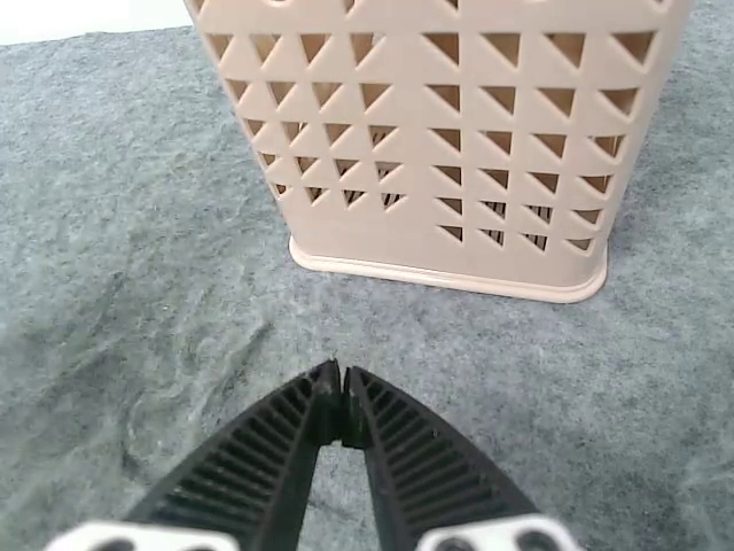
is the spot at (532, 211) behind the spot at (182, 206) depth-wise
Yes or no?
no
is the spot at (648, 253) behind the spot at (590, 137) depth-wise
Yes or no?
yes
is the spot at (75, 60) behind the spot at (388, 188) depth-wise
Yes or no?
yes
